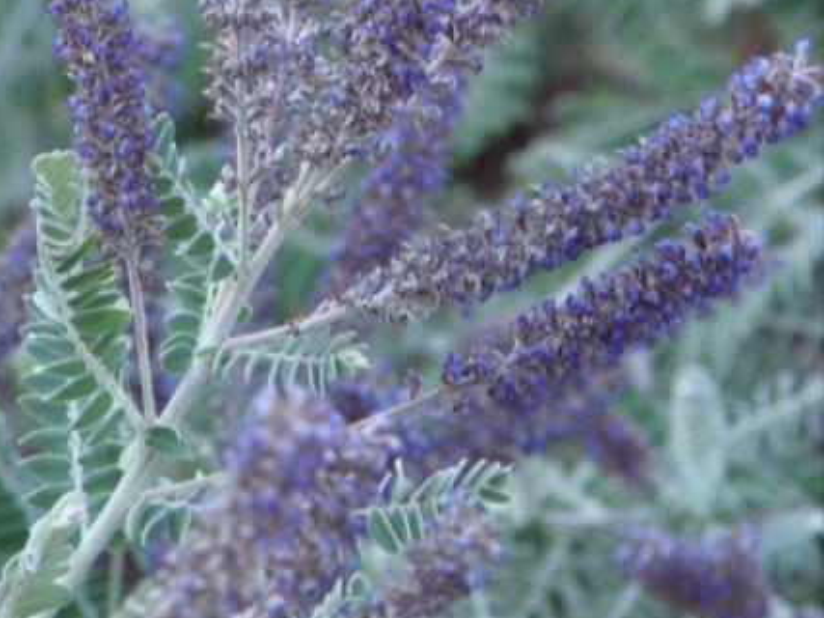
Tell me how far into the scene the dark lavender flower spike located at column 91, row 33 sits, measured from the camera. Use cm. A rough figure will do. Just the number.
Answer:
53
How much distance separates the camera from the spot at column 209, row 250 (cm)? A rough figure will do. Just the number.
Answer:
56
Straight-line distance, the spot at column 209, row 250 to the dark lavender flower spike located at column 91, row 33 (cm)? A rough figure will do. Just the number.
Answer:
6
Judging from the image, how far is the spot at column 647, row 182 from the flower cluster located at column 599, row 197 (cm)? A rough figure will do. Just the number.
Answer:
1
Estimate the distance from the camera to the flower cluster located at column 599, row 197. Use cm. A rough figure will do. Just the number.
Answer:
53
The spot at column 647, row 182 — depth (cm)? A rough figure will do. Just the number.
Answer:
53
please estimate depth for the spot at column 112, row 447
Use cm. A rough figure will do. Just the number.
Answer:
59
